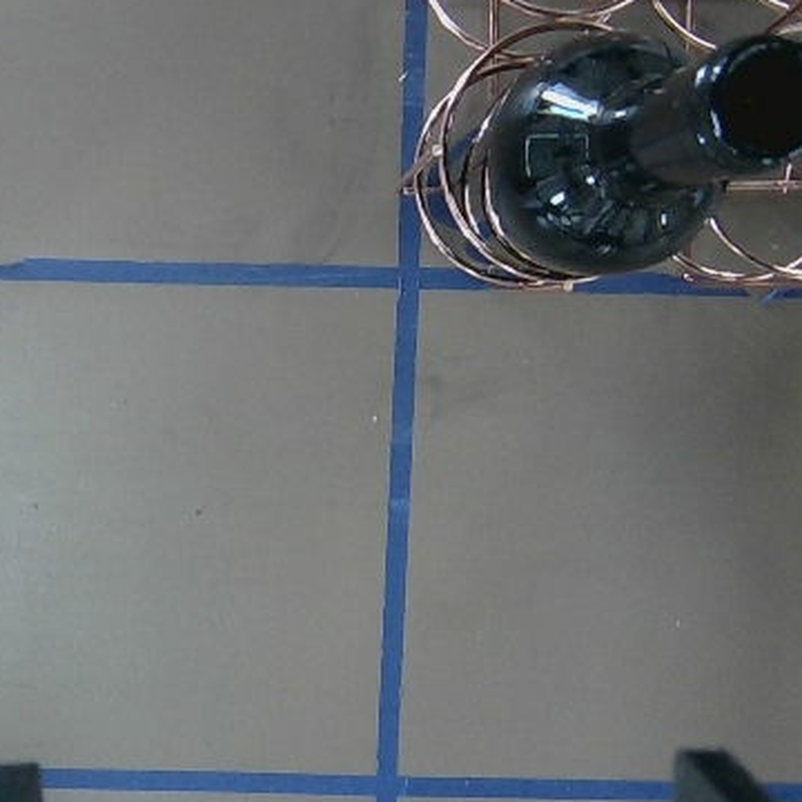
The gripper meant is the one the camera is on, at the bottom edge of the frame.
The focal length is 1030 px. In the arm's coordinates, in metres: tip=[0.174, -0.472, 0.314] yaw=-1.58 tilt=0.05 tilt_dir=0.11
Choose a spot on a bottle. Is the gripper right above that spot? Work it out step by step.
Bottle: at (613, 143)
Spot straight below the gripper: (308, 498)
Error right in the picture ~ 0.079 m
Error up in the picture ~ 0.121 m
Picture right, in the arm's axes = (cos(yaw), sin(yaw)) = (cos(-1.58), sin(-1.58)) = (-0.009, -1.000)
Picture up, in the arm's axes = (-sin(yaw), cos(yaw)) = (1.000, -0.009)
Move = error right * picture right + error up * picture up = 0.079 * (-0.009, -1.000) + 0.121 * (1.000, -0.009) = (0.120, -0.080) m
Goal = tip + move = (0.174, -0.472) + (0.120, -0.080) = (0.294, -0.552) m
Length of the move = sqrt(0.120**2 + (-0.080)**2) = 0.144 m
Lined up (within 0.02 m)? 0.144 >= 0.02, so no
